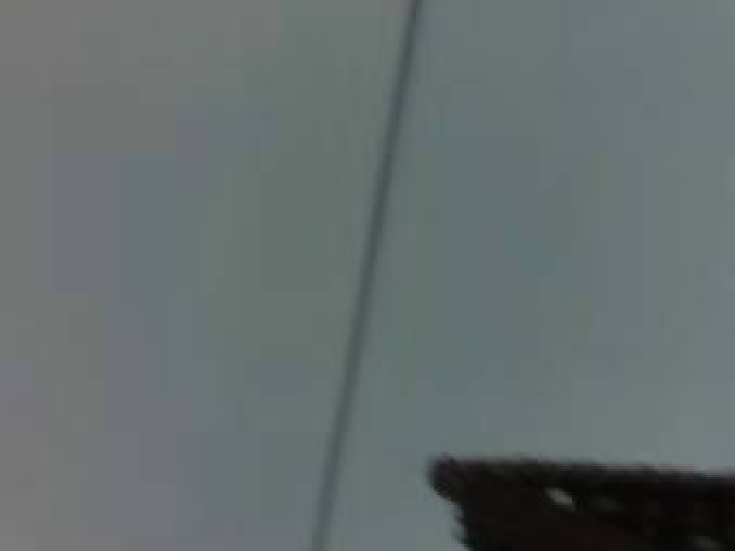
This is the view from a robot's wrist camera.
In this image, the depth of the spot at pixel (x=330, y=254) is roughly 51 cm.
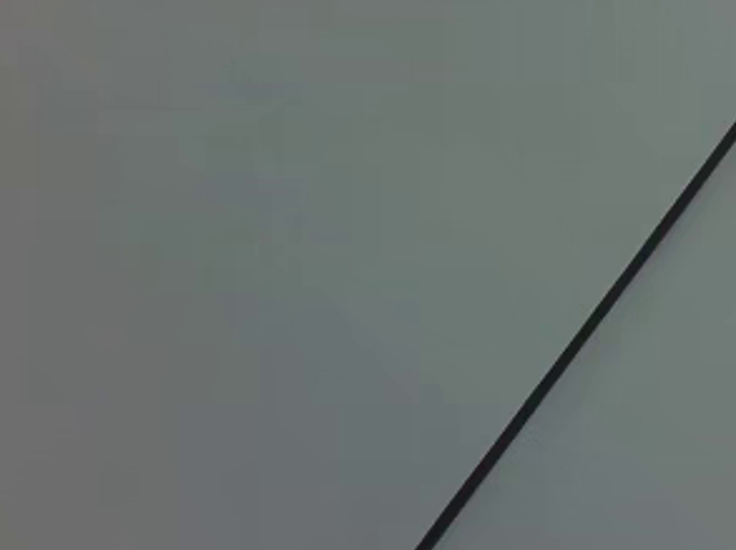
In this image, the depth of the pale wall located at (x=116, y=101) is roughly 47 cm.
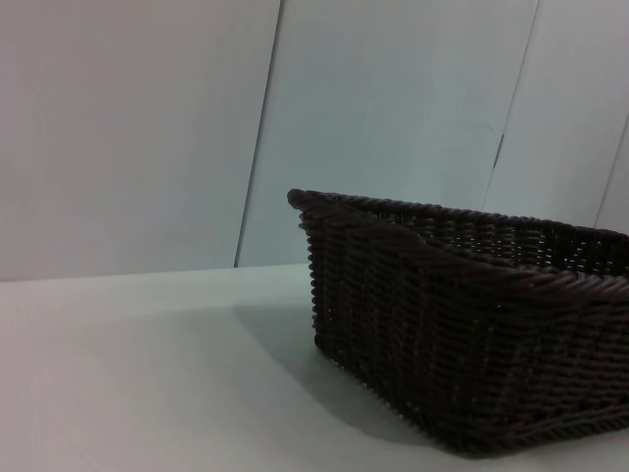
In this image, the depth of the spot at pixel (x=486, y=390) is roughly 31 cm.
